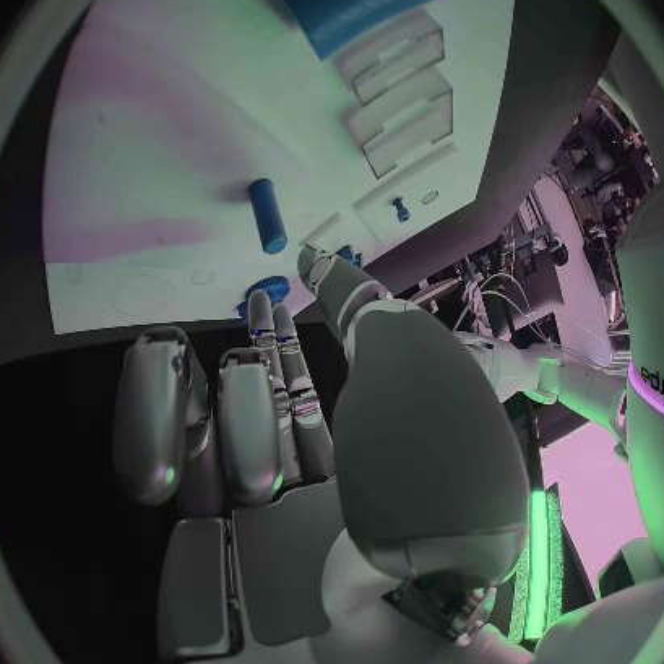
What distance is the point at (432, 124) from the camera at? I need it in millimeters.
115 mm
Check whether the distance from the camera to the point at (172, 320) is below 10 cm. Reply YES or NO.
NO
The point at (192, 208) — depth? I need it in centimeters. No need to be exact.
12 cm
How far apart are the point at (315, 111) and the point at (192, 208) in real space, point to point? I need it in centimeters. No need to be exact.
9 cm
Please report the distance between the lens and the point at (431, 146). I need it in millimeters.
158 mm
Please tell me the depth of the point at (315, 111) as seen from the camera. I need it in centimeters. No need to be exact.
11 cm
